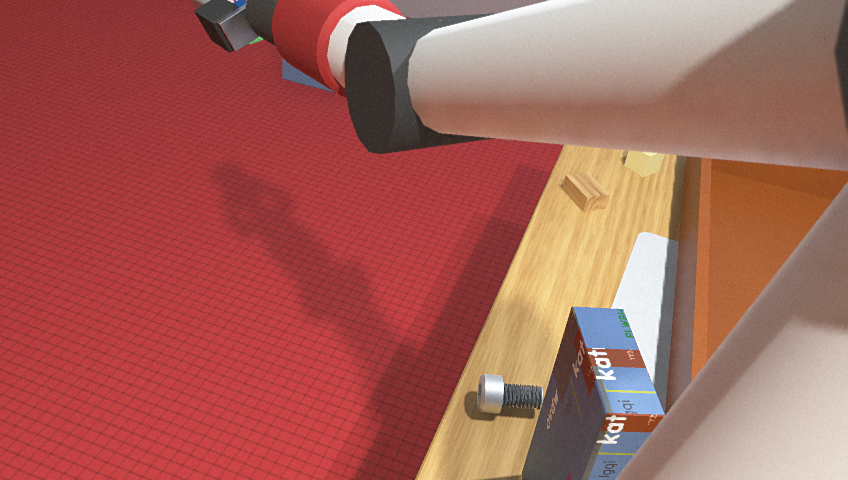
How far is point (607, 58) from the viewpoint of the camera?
217 mm

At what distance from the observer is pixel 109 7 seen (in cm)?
291.5

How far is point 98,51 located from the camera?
2607mm

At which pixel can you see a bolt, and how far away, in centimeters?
(506,394), 63.8 centimeters

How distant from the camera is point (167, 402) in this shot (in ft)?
4.779

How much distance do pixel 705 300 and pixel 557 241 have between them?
210mm

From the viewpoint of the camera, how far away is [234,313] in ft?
5.479

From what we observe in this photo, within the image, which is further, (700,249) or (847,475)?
(700,249)

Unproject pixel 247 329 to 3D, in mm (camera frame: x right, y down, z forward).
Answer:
(-366, 186, 1636)

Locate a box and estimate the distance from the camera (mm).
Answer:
(593, 401), 451 mm

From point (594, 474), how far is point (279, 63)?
2.428 meters

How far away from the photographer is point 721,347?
197 mm

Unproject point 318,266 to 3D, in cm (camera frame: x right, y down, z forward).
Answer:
(-24.5, 6.2, 183.1)

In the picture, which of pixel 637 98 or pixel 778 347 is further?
pixel 637 98

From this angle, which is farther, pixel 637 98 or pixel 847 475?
pixel 637 98

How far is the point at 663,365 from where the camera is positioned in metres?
0.718

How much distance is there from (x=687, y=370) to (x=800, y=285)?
0.490 metres

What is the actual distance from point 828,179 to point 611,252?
1.127 feet

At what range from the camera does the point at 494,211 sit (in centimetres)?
210.6
